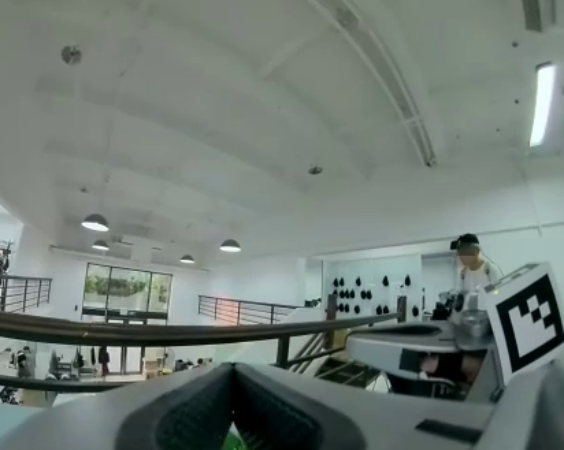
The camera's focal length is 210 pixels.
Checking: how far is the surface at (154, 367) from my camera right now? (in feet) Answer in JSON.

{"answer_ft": 17.1}

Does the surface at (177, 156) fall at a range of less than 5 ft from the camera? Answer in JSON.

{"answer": false}

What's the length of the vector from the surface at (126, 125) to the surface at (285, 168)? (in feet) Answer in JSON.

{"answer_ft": 9.6}

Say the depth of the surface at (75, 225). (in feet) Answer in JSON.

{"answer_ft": 14.6}

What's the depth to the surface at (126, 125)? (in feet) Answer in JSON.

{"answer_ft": 8.7}

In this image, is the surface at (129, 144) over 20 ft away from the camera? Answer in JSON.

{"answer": false}

